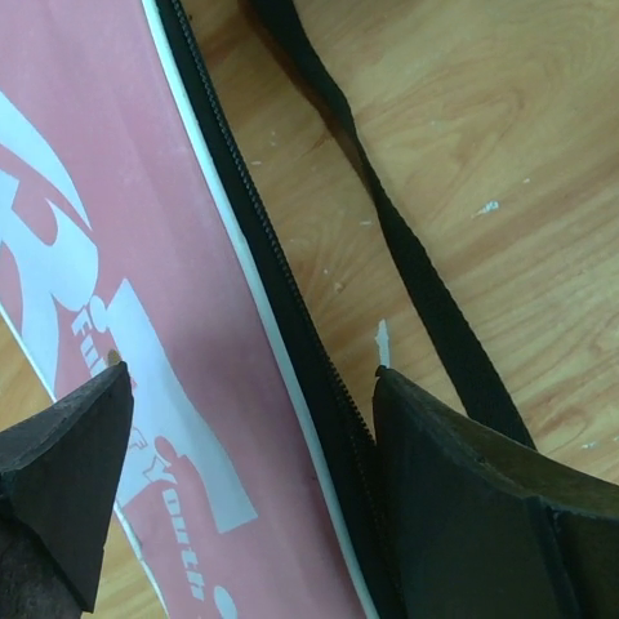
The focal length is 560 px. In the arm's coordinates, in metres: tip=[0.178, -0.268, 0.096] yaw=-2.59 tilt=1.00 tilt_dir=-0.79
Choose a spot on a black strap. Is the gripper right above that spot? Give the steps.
Black strap: pixel (473, 374)
Where the gripper would land: (321, 372)
Error right in the picture ≈ 0.058 m
Error up in the picture ≈ -0.001 m
Picture right, in the arm's axes = (cos(yaw), sin(yaw)) = (cos(-2.59), sin(-2.59)) = (-0.852, -0.524)
Picture up, in the arm's axes = (-sin(yaw), cos(yaw)) = (0.524, -0.852)
Move = error right × picture right + error up × picture up = 0.058 × (-0.852, -0.524) + (-0.001) × (0.524, -0.852) = (-0.050, -0.030) m
Goal = tip + move = (0.178, -0.268) + (-0.050, -0.030) = (0.128, -0.298) m
Distance to move = √((-0.050)² + (-0.030)²) = 0.058 m
Lined up (within 0.02 m)? 0.058 ≥ 0.02, so no
